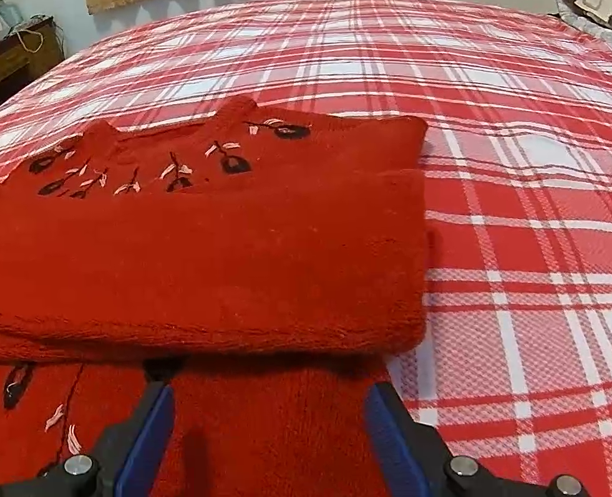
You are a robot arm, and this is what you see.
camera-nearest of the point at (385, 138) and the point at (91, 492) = point at (91, 492)
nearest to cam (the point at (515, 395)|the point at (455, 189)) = point at (515, 395)
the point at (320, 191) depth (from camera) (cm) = 19.0
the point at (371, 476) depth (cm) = 10.0
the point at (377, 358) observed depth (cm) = 13.5
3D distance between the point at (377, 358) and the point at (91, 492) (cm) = 10.5
